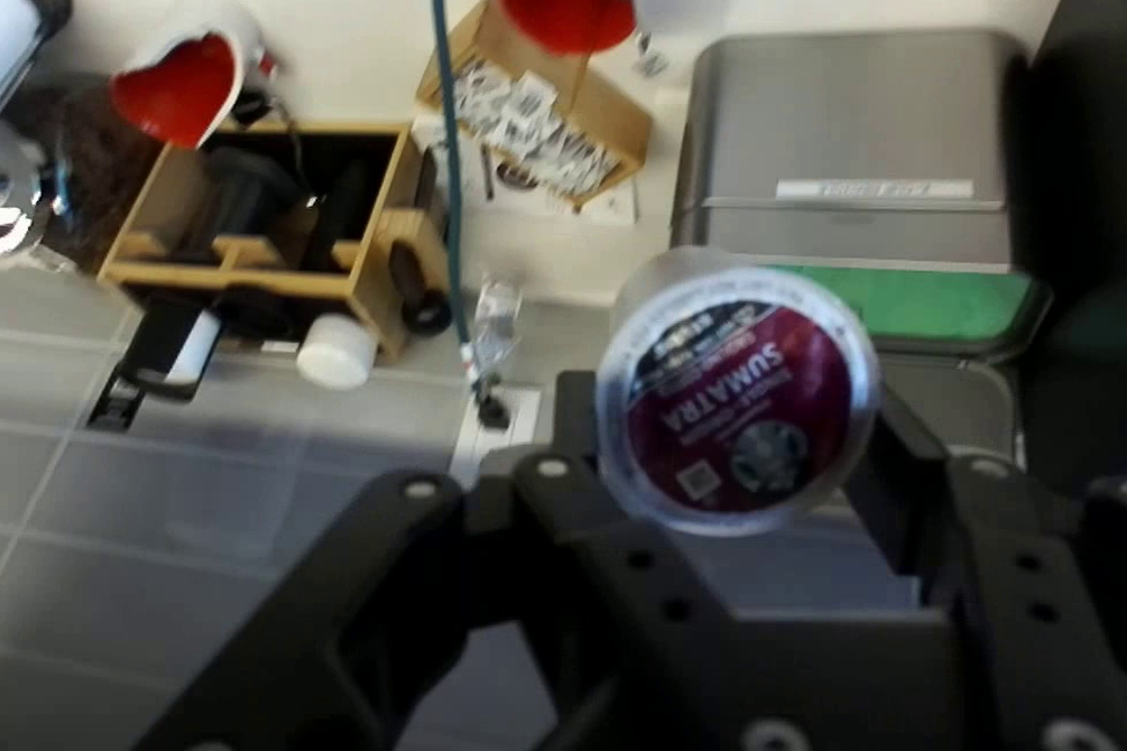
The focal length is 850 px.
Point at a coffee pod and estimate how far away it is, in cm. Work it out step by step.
Position in the image: (739, 410)
Edge pixels: (695, 534), (774, 271)
Apparent span = sqrt((774 - 695)**2 + (534 - 271)**2) = 275 px
Physical span ~ 4.7 cm
Depth = focal length * physical span / apparent span = 850 * 4.7 / 275 = 14.5 cm
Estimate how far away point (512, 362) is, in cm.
90.5
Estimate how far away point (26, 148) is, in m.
0.80
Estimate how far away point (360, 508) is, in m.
0.11
